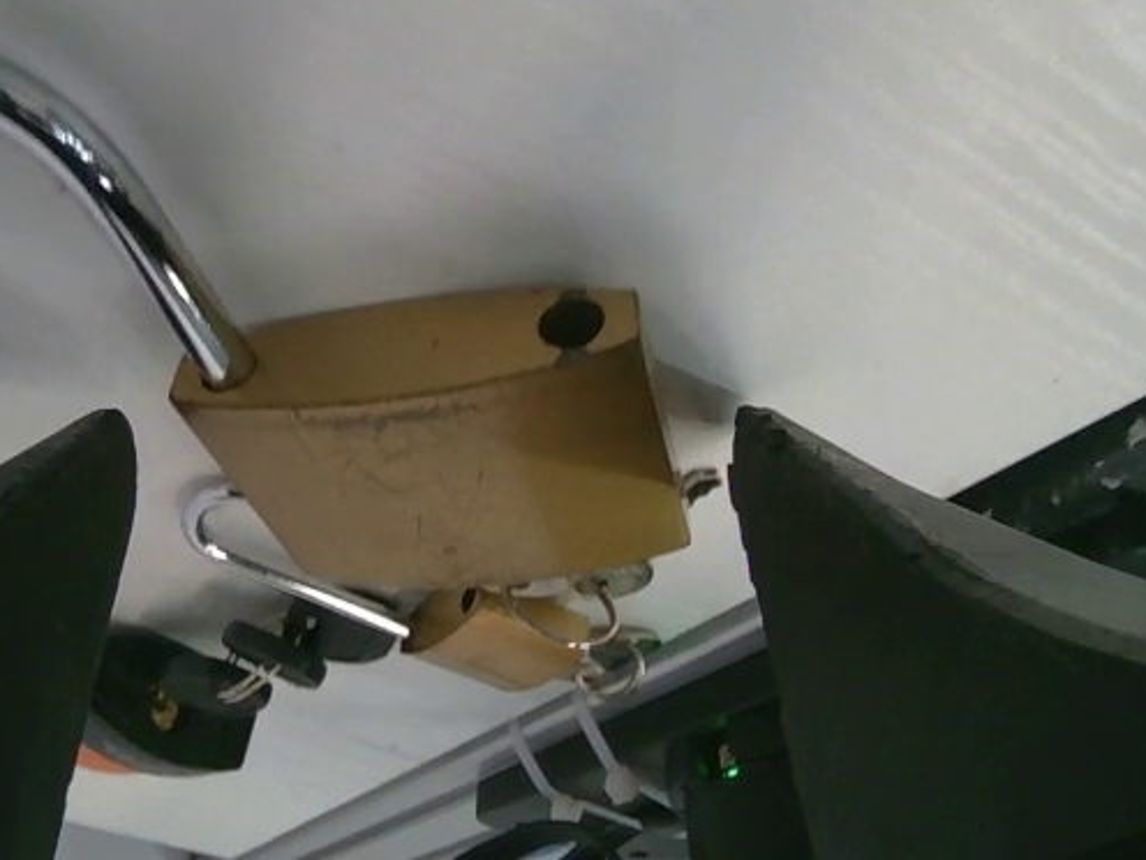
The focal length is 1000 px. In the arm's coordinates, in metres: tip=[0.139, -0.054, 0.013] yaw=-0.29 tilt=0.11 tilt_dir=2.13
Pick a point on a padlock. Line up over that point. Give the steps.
Padlock: at (497, 639)
Spot straight below the gripper: (433, 427)
Offset right in the image ≈ 0.012 m
Offset up in the image ≈ -0.064 m
Image right, in the arm's axes = (cos(yaw), sin(yaw)) = (cos(-0.29), sin(-0.29)) = (0.958, -0.286)
Image up, in the arm's axes = (-sin(yaw), cos(yaw)) = (0.286, 0.958)
Move = offset right · image right + offset up · image up = 0.012 · (0.958, -0.286) + (-0.064) · (0.286, 0.958) = (-0.007, -0.065) m
New position = tip + move = (0.139, -0.054) + (-0.007, -0.065) = (0.132, -0.119) m
Length of the move = √((-0.007)² + (-0.065)²) = 0.065 m
Lined up before the move (within 0.02 m)? 0.065 ≥ 0.02, so no
